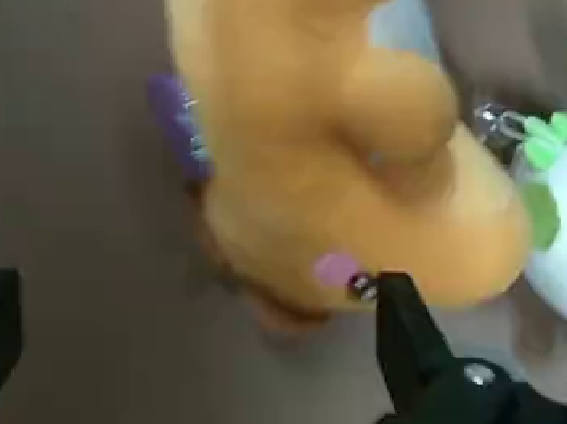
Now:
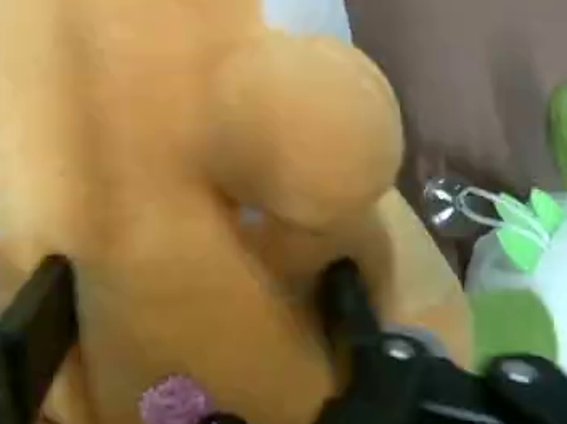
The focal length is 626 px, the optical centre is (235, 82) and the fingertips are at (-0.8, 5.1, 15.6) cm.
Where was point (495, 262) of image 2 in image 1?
[526, 165]
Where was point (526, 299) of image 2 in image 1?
[540, 189]
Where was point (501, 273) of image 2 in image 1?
[529, 172]
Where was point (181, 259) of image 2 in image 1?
[328, 184]
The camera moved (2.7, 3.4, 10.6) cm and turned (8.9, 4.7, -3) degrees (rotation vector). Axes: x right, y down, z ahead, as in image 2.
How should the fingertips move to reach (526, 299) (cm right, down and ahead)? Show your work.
In image 1: (540, 189)
Lens distortion: small
Without the rotation = (540, 189) rotated by (-8.9, -4.7, 3) degrees = (481, 302)
Disparity in x = 481 - 526 = -45 px
Pixels from centre = 481 - 235 = 246 px
Depth = (focal length * move right - pixels from centre * move ahead) / disparity = (626 * 2.7 - 246 * 10.6) / (-45) = (1690.2 - 2607.6) / (-45) = -917.4 / (-45) = 20.4 cm
Right of the camera = (x - centre x) * depth / focal length = (526 - 235) * 20.4 / 626 = 9.5 cm
Down from the camera = (y - centre y) * depth / focal length = (299 - 82) * 20.4 / 626 = 7.1 cm
From the fingertips = (right, down, depth) - fingertips = (9.5, 7.1, 20.4) - (-0.8, 5.1, 15.6) = (10.3, 2.0, 4.8) cm
Between the fingers? no
